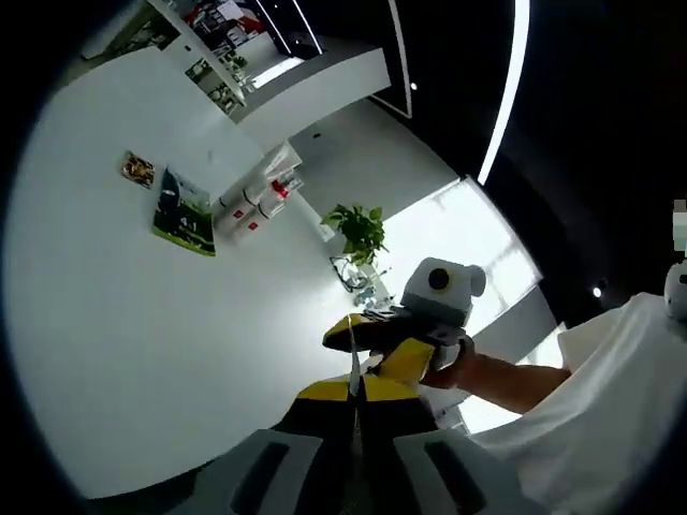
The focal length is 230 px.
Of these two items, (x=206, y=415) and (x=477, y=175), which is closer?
(x=206, y=415)

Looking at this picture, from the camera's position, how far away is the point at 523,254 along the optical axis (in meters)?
2.417

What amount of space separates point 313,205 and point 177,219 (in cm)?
288.4

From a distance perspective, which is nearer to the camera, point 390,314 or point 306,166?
point 390,314

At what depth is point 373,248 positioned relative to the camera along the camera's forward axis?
50.76 inches

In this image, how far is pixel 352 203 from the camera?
9.543 ft

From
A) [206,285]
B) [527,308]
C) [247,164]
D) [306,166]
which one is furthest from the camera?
[306,166]

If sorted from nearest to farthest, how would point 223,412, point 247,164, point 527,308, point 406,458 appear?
point 406,458 → point 223,412 → point 247,164 → point 527,308

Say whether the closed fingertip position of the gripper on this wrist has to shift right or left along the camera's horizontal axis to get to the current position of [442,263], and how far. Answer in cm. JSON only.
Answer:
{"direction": "right", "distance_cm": 9.4}

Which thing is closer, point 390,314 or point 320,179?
point 390,314

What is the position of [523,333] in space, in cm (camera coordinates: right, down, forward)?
(220.2, 80.6, 227.9)

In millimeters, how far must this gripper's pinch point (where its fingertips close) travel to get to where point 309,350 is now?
320

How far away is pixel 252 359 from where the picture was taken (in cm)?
25.7

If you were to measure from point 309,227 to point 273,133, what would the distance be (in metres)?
2.141

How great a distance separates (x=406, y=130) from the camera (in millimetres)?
2989

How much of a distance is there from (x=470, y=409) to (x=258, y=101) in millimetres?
4483

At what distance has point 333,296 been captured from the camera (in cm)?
80.7

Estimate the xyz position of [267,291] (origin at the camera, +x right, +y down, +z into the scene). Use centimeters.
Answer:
(-16.1, 3.7, 40.1)

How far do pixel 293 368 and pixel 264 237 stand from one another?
1.076 ft

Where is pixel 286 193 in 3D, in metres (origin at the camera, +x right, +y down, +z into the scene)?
(-0.125, -0.142, 0.384)

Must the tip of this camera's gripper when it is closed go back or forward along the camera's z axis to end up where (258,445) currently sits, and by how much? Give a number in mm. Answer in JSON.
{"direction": "back", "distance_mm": 76}

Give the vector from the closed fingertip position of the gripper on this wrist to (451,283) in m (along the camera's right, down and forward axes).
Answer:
(0.101, -0.038, 0.091)

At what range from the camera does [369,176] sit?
2.931 m

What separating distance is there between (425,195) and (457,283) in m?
2.866

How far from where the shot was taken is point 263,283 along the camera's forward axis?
0.401 m

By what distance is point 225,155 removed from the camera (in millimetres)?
528

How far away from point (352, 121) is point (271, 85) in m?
1.552
